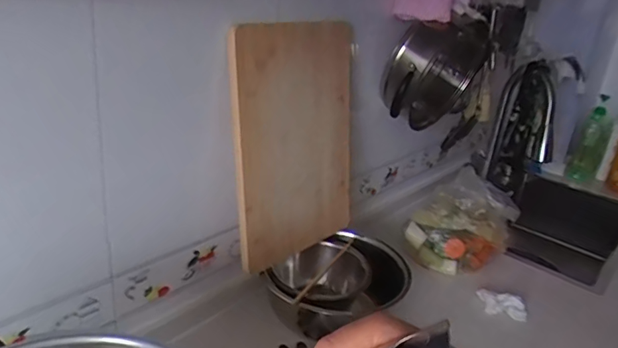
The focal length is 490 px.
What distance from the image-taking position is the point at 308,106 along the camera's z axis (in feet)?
2.817

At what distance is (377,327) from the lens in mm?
266

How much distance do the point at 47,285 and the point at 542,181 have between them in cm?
196.7

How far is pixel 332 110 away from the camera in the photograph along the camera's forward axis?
0.915 meters

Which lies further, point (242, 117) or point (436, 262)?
point (436, 262)

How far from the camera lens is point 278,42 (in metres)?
0.774

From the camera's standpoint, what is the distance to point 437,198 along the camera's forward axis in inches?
45.04

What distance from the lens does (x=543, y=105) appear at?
1424 mm

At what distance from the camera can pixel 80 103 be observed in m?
0.610

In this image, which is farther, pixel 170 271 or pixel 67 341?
pixel 170 271

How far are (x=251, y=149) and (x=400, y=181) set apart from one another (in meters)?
0.737

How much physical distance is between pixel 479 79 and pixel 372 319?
1269mm

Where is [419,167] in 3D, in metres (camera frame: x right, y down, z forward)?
(0.337, -0.019, 1.496)

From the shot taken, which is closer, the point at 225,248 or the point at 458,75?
the point at 225,248

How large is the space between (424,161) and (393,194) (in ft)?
0.637

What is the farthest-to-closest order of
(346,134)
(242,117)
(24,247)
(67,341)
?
1. (346,134)
2. (242,117)
3. (24,247)
4. (67,341)

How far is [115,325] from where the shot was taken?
726 mm

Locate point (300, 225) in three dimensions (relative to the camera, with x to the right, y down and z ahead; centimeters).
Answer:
(-1.5, 9.6, 91.7)

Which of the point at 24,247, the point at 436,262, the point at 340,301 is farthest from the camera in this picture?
the point at 436,262

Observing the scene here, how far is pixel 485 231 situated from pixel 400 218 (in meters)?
0.306

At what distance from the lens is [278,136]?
815mm

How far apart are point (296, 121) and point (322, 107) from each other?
0.231 feet

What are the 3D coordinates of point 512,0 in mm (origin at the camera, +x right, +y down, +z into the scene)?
(587, -499, 1417)
